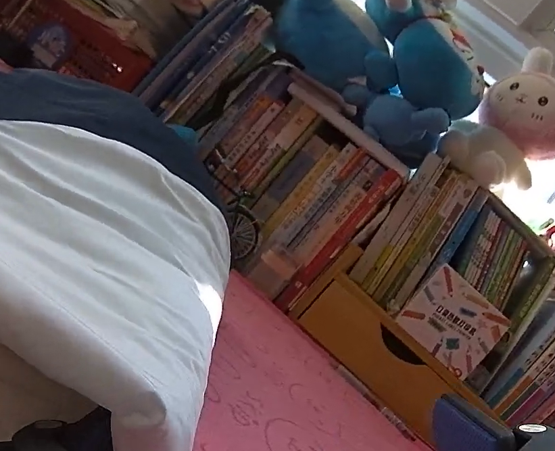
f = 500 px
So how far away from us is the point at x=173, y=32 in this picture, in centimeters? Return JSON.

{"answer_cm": 68.8}

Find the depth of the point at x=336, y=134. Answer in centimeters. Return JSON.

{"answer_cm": 67.1}

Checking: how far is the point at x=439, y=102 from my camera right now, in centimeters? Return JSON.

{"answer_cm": 64.0}

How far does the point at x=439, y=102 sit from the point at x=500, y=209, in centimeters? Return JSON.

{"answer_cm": 16.6}

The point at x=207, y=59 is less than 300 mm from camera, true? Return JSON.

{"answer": false}

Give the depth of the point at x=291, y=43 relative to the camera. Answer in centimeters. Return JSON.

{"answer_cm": 67.0}

